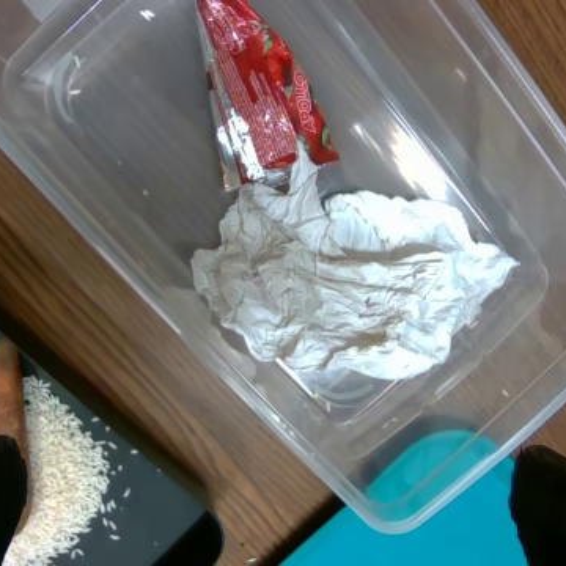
**Question:** How far is the red wrapper displaced vertically from the end effector's aim, in the end effector frame? Report lengths in cm.
**Answer:** 3.5 up

**Question:** Report the distance the red wrapper lies ahead of the fingertips along the gripper's heading. Report lengths in cm. Just the number.
**Answer:** 21.3

